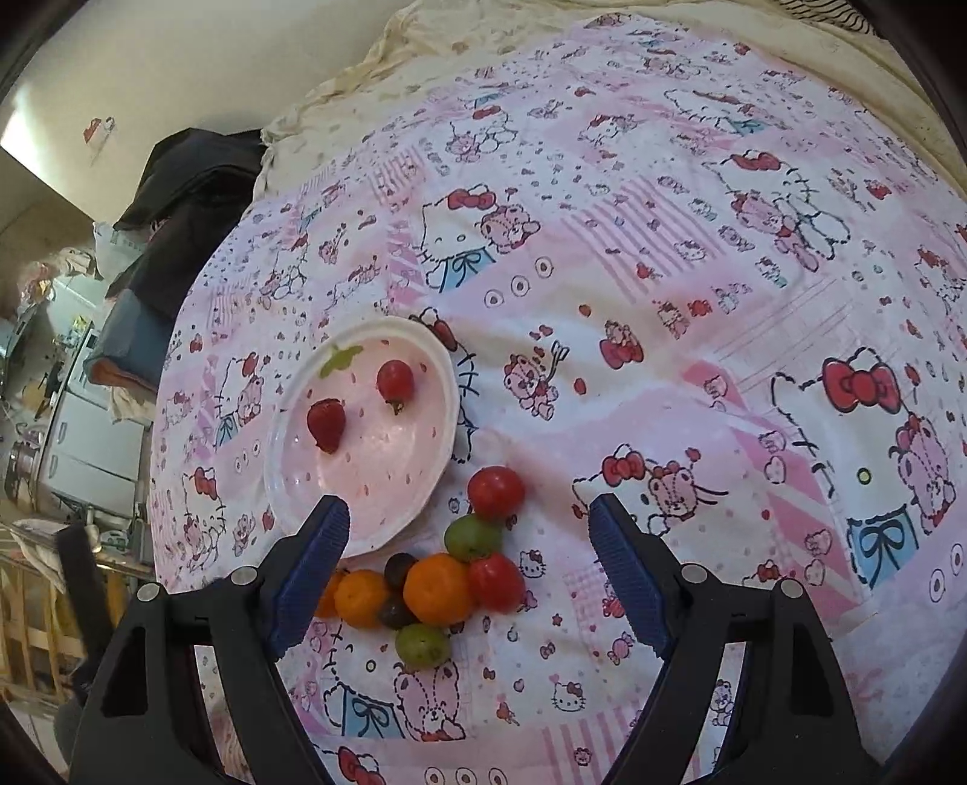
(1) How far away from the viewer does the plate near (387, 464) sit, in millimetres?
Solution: 279 mm
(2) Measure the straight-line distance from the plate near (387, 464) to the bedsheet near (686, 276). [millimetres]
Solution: 249 mm
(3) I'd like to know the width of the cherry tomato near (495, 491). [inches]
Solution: 1.3 in
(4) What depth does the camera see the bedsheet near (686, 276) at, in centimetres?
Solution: 19.2 cm
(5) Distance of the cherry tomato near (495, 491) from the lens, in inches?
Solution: 8.0 in
